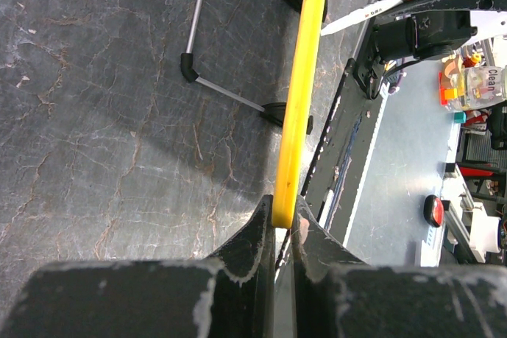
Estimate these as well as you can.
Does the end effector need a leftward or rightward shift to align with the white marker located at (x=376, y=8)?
Right
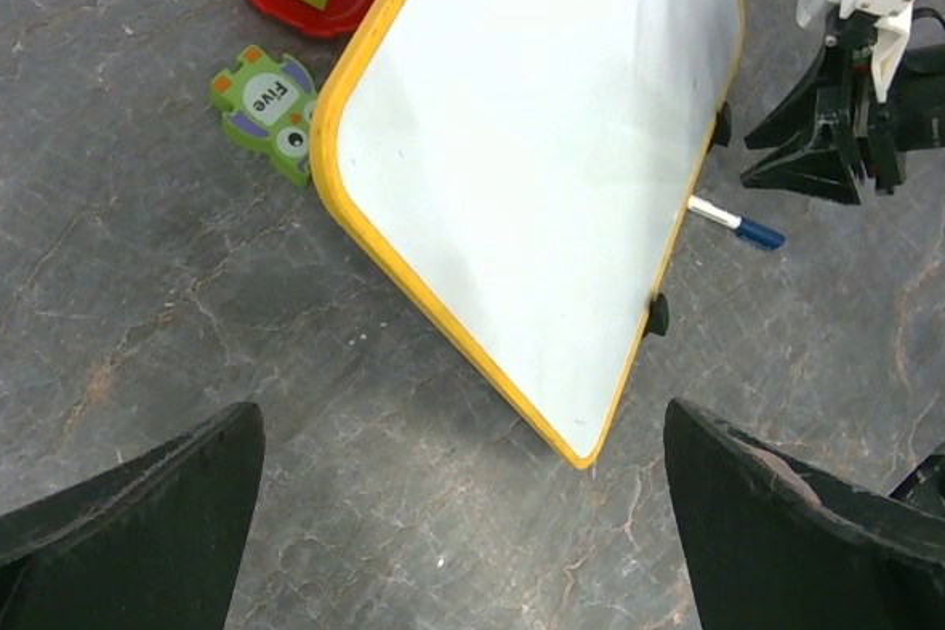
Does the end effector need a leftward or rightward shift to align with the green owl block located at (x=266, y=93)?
Left
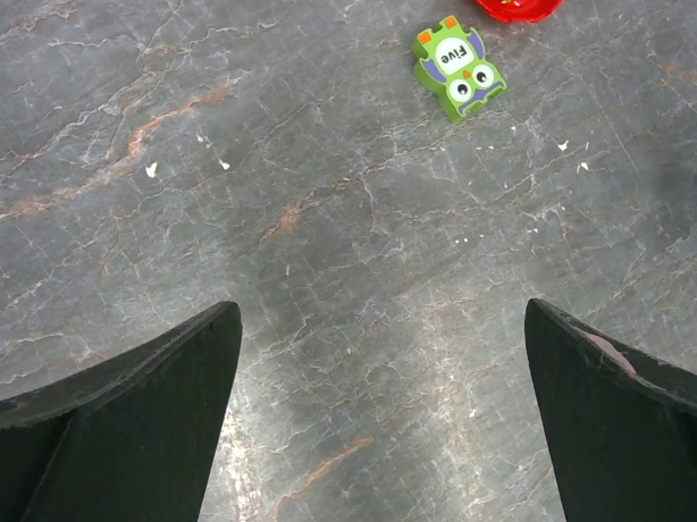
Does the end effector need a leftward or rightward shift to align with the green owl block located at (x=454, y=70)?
Right
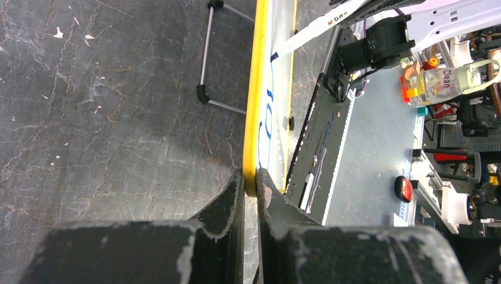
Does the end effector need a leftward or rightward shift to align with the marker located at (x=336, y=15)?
Right
